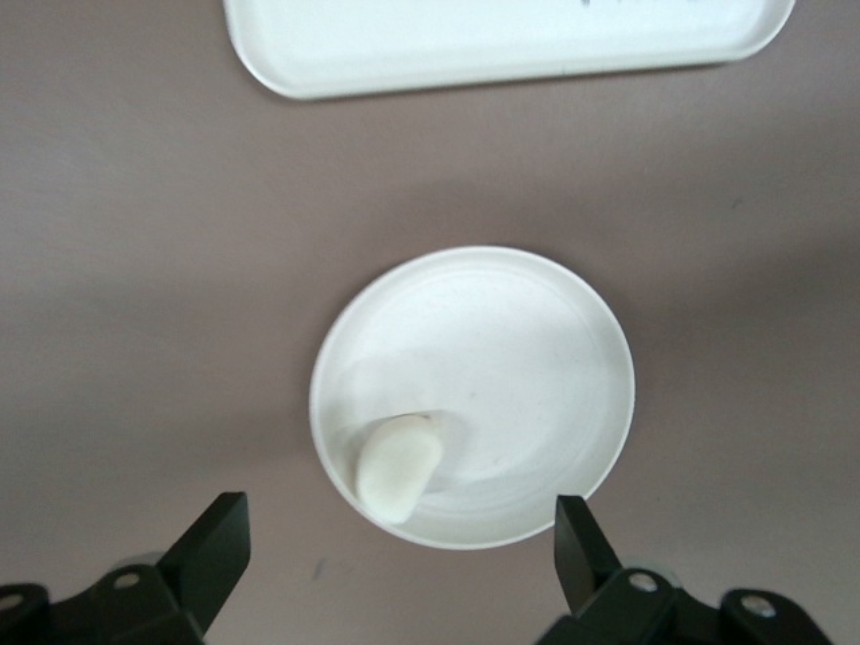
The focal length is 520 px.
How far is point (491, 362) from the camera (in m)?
0.33
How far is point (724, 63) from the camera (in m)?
0.30
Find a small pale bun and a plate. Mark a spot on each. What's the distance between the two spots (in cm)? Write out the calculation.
Small pale bun: pixel (398, 466), depth ≈ 30.5 cm
Plate: pixel (518, 356), depth ≈ 33.1 cm
Offset in the image plane ≈ 9.7 cm
Depth offset = 33.1 - 30.5 = 2.6 cm
Distance = √(offset in the image plane² + depth offset²) = √(9.7² + 2.6²) = 10.0 cm
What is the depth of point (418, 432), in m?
0.32
